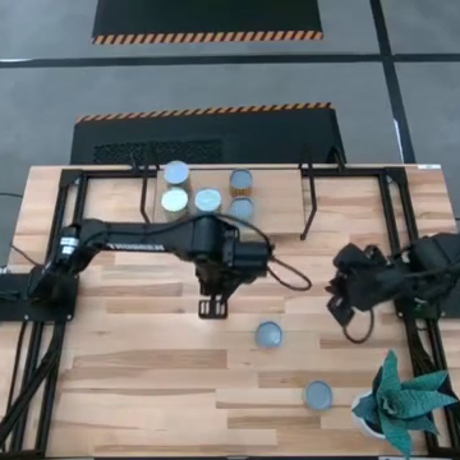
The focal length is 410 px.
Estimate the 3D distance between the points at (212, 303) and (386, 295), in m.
0.308
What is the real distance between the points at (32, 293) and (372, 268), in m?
0.709
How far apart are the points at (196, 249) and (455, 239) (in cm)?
41.6
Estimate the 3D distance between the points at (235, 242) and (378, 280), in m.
0.237
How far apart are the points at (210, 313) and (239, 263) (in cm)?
13.5
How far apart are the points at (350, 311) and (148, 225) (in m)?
0.402
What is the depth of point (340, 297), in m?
0.756
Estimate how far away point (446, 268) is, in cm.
63.1
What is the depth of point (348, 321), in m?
0.750
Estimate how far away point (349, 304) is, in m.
0.758
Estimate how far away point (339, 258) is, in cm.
75.7
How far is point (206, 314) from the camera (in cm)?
76.0
